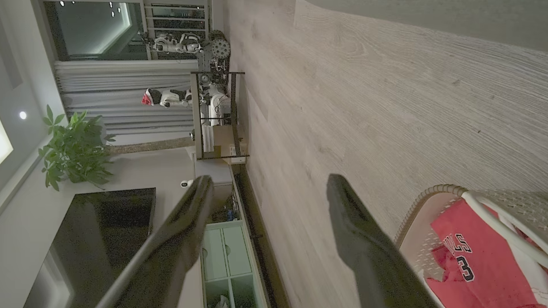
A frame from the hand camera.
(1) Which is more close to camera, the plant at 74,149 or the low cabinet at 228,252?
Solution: low cabinet
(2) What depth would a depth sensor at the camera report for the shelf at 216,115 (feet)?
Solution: 10.3
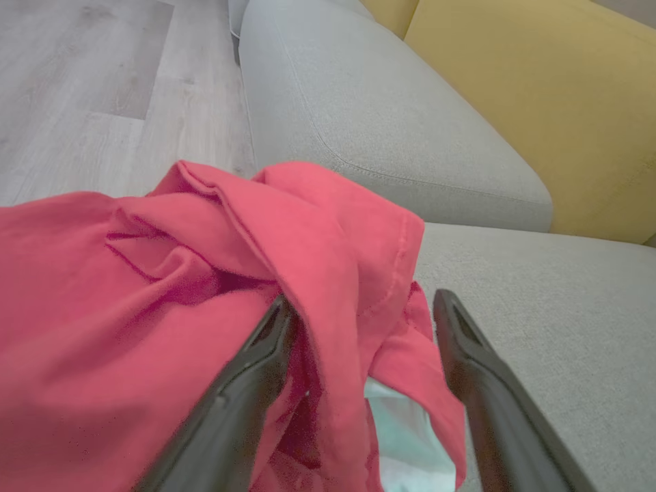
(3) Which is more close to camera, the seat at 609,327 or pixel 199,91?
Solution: seat at 609,327
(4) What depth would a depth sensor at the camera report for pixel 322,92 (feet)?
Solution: 2.1
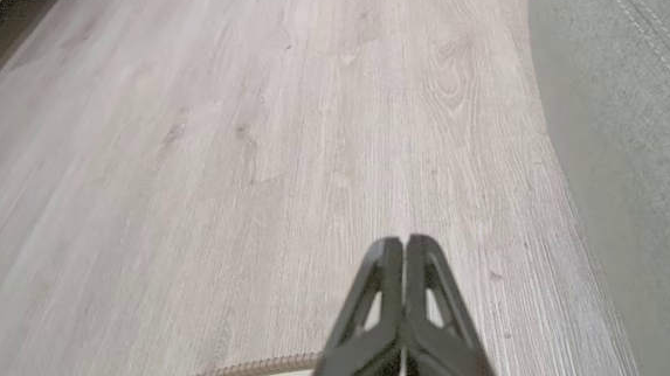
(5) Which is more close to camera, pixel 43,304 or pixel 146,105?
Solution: pixel 43,304
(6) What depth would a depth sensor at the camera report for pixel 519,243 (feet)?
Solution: 2.1
